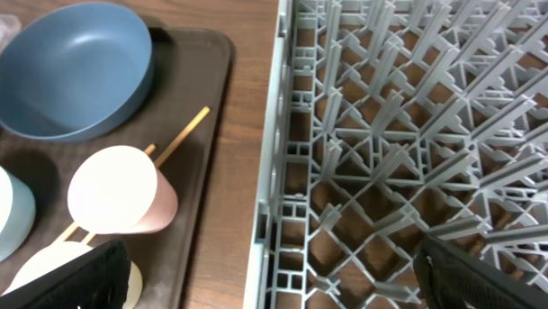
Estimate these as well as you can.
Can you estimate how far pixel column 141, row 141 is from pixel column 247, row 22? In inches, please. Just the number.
8.8

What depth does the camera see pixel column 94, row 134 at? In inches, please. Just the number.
13.1

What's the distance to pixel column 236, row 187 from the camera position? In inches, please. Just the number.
12.8

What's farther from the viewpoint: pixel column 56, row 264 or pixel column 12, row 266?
pixel column 12, row 266

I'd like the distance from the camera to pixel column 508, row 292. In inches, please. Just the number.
2.5

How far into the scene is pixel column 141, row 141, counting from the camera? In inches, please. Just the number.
13.9

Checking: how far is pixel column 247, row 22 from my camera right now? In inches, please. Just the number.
16.5

